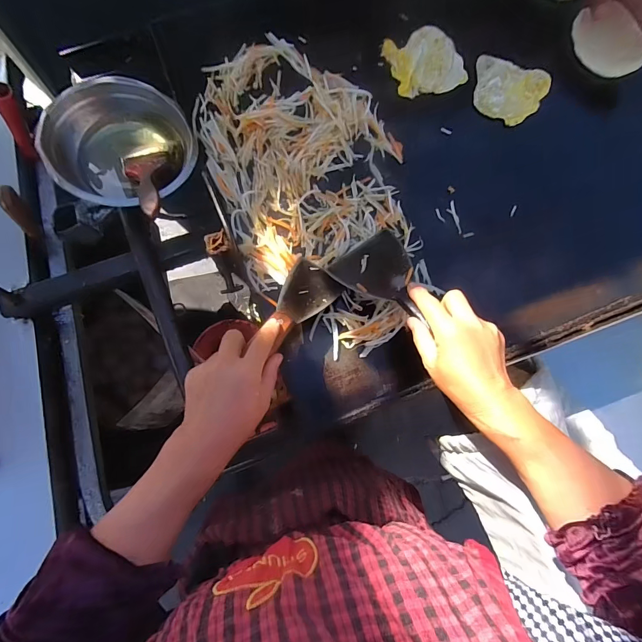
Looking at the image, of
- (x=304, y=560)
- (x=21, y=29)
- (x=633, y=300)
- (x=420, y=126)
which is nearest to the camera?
(x=304, y=560)

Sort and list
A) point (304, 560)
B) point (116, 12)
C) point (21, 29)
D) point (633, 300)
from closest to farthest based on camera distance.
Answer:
point (304, 560) → point (633, 300) → point (21, 29) → point (116, 12)

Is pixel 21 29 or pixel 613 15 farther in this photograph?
pixel 21 29

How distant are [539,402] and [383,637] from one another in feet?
1.255

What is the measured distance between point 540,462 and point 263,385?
26.2 centimetres

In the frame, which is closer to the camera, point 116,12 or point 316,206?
point 316,206

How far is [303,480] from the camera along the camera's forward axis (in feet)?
1.498

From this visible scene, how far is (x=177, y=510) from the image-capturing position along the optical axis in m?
0.302

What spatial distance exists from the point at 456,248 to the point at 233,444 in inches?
15.11

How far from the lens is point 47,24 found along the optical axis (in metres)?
1.308

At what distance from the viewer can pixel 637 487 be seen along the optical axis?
0.306m

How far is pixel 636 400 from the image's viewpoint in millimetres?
725

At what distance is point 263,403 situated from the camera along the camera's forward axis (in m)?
0.363

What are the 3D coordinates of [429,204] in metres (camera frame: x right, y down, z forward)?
(0.150, -0.161, 0.534)

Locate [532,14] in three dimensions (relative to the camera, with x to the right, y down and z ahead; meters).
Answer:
(0.344, -0.497, 0.651)

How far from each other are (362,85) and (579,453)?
54.1 centimetres

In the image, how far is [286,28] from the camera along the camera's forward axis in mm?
575

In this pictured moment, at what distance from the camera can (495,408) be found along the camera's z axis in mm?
352

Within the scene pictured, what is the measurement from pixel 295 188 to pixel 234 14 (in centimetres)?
28.6

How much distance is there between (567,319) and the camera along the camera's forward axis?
0.489 meters

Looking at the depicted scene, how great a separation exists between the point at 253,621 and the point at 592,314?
51.2 cm

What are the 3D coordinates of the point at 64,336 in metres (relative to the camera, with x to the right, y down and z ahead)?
(-0.392, 0.025, 0.564)
